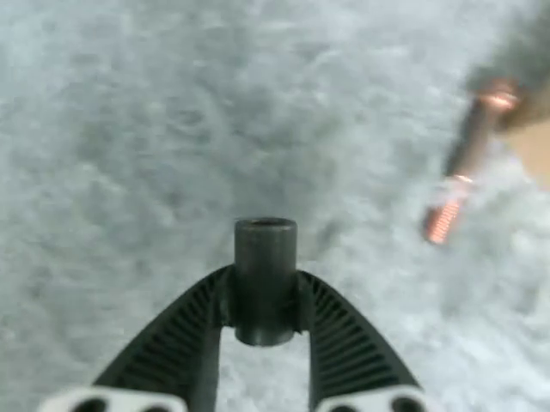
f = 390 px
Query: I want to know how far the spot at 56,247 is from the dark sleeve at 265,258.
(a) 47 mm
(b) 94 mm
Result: b
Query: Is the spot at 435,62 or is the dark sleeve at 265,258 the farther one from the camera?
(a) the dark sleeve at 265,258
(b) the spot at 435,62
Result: b
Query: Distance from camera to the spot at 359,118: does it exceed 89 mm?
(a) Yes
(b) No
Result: a
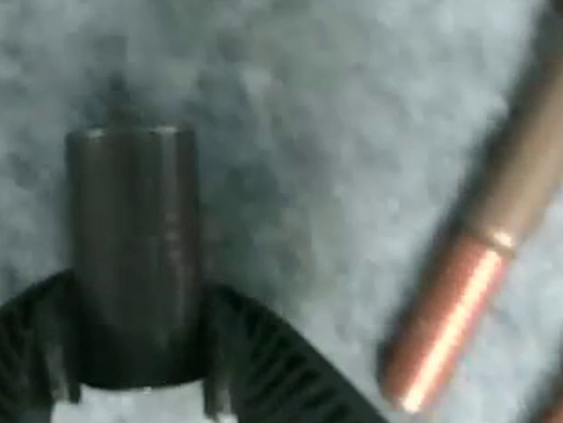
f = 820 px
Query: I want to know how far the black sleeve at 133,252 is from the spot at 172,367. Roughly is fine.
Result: 17 mm.
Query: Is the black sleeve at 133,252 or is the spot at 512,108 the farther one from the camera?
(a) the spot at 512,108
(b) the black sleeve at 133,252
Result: a
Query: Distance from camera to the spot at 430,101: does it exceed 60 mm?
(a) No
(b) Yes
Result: b
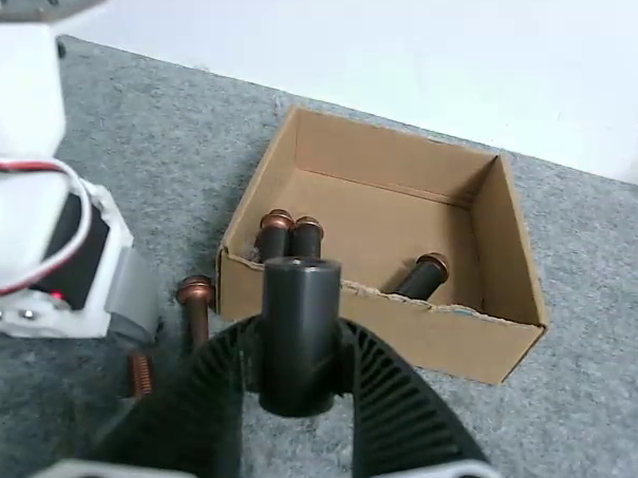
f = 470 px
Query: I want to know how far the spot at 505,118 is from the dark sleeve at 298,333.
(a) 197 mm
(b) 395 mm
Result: b
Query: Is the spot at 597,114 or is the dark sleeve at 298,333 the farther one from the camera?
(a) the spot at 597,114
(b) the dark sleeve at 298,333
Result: a
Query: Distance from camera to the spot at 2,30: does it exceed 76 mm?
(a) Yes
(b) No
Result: a
